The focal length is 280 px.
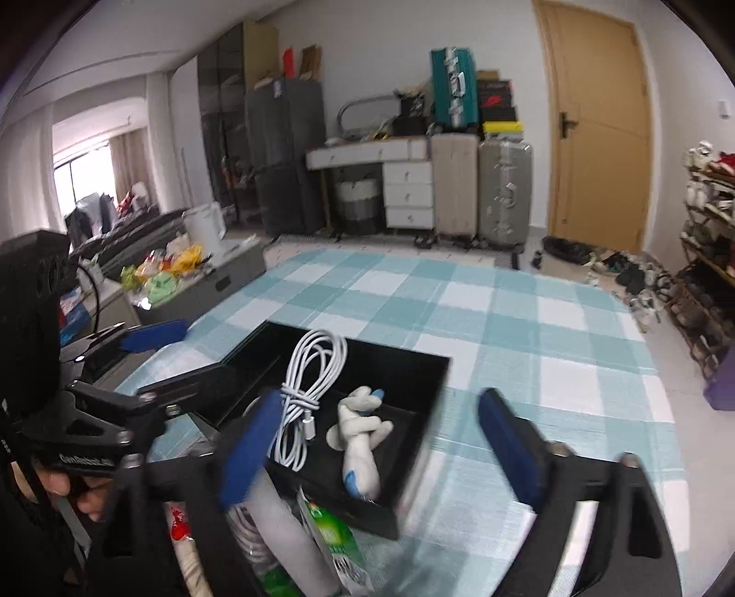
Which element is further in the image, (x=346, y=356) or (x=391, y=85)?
(x=391, y=85)

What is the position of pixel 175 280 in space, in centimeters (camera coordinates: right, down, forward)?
(-69.7, -12.9, 76.6)

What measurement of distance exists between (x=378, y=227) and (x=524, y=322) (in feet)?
6.22

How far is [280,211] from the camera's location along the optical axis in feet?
7.30

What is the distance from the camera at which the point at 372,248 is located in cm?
188.8

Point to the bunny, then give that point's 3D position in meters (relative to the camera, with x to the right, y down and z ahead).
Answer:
(361, 441), at (-0.014, 0.086, 0.184)

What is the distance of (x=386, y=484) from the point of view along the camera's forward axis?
0.19 metres

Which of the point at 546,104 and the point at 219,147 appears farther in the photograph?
the point at 219,147

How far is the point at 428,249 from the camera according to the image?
5.893ft

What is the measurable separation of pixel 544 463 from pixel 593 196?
241.6 cm

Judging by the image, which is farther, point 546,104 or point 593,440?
point 546,104

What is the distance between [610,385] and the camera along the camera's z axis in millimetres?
230

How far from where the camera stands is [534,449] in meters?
0.07

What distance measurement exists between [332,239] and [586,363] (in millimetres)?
2078

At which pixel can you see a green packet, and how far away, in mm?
[332,533], 109 mm

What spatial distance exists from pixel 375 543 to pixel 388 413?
117 millimetres

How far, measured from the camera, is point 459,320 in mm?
360

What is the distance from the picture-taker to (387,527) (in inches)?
5.00

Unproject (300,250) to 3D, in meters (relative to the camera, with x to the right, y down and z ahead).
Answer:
(-0.604, -0.512, 2.019)
